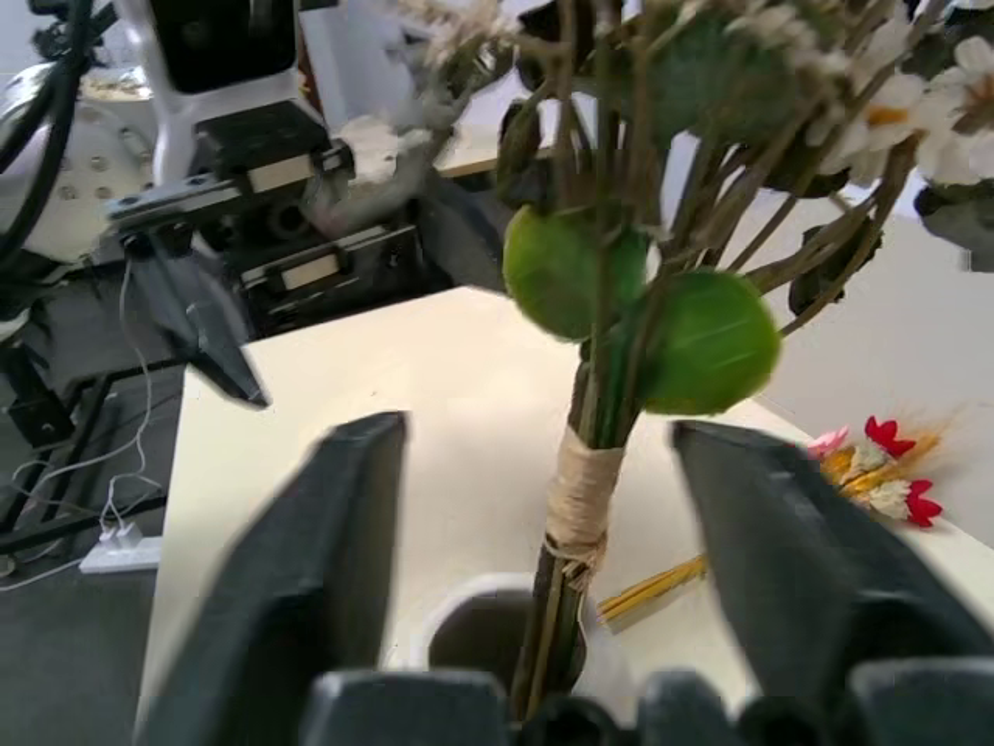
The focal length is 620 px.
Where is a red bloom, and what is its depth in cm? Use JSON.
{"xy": [881, 434], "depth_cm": 37.3}
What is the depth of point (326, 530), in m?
0.067
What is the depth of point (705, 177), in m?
0.086
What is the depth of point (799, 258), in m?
0.102
